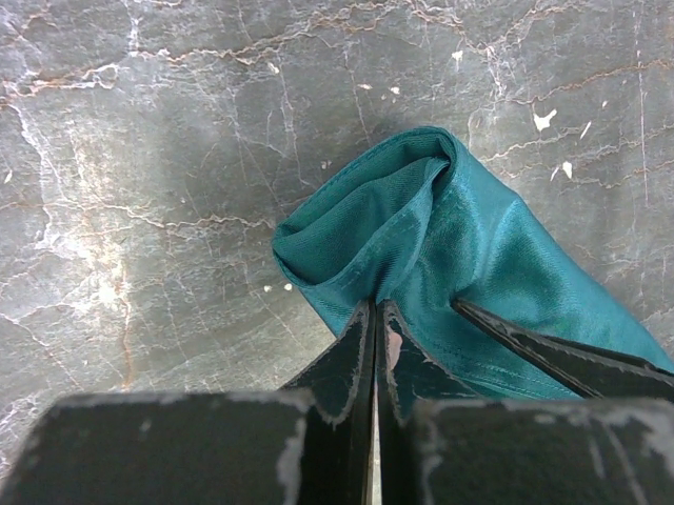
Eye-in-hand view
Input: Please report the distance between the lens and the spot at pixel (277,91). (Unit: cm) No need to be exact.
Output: ~14 centimetres.
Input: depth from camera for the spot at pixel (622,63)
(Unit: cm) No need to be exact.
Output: ~17 centimetres.
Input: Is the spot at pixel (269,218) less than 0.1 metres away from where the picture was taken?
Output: No.
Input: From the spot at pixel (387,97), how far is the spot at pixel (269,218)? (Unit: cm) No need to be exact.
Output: ~6 centimetres.
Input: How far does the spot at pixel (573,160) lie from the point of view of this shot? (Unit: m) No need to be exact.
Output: ~0.18 metres.
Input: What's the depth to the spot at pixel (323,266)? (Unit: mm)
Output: ~155 millimetres.
